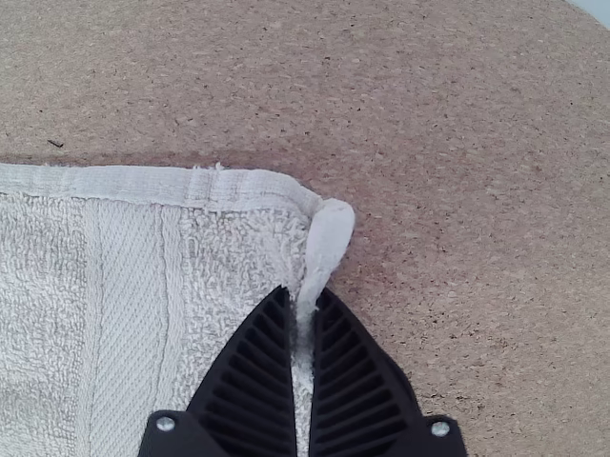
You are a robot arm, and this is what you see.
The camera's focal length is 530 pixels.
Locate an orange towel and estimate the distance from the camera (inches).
can't see any orange towel
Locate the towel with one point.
(220,248)
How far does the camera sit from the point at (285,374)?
4.3 inches
